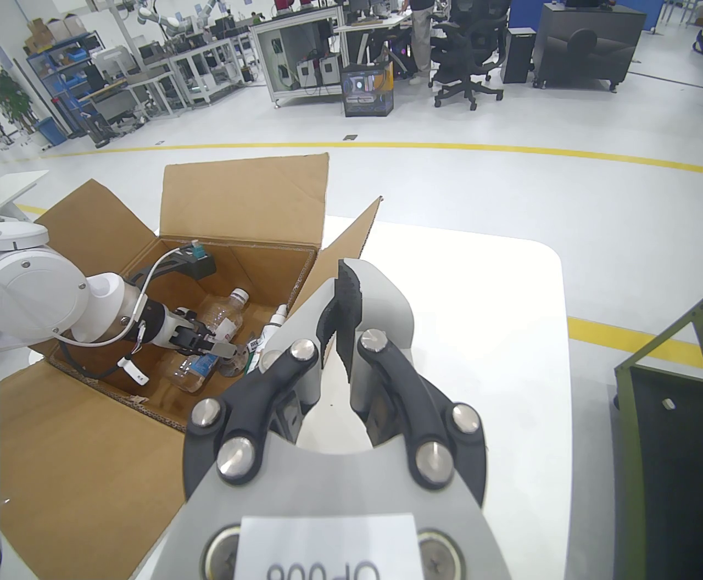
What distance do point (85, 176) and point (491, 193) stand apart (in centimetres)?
460.5

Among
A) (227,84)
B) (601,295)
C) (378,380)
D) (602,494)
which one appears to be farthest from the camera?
(227,84)

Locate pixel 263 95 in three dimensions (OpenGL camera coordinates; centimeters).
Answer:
(-123.3, 291.0, -404.1)

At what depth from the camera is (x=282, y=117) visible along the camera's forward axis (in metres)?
3.212

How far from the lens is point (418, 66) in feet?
10.190

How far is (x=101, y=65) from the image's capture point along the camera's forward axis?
3970 millimetres

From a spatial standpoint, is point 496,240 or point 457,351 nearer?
point 457,351

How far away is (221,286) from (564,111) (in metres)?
3.234

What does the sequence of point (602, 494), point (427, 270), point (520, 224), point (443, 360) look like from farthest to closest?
1. point (520, 224)
2. point (602, 494)
3. point (427, 270)
4. point (443, 360)

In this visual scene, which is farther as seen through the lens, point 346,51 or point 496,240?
point 346,51

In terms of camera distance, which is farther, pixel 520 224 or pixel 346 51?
pixel 346 51

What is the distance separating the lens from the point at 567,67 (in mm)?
2369

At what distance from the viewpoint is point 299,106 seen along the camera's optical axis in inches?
132.79

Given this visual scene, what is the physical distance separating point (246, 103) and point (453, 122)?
10.387 feet

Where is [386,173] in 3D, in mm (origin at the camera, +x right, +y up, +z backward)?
(336, 804, -1966)

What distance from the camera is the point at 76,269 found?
24.4 centimetres

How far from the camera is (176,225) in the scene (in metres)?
0.411

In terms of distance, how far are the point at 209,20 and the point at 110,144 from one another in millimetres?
2716

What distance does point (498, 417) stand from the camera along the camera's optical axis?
32.0cm

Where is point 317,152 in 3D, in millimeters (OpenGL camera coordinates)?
(-226, 1164, -2380)

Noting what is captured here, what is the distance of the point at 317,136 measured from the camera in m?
2.622

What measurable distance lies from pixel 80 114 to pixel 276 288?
612.5cm

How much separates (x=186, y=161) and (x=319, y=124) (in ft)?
4.982
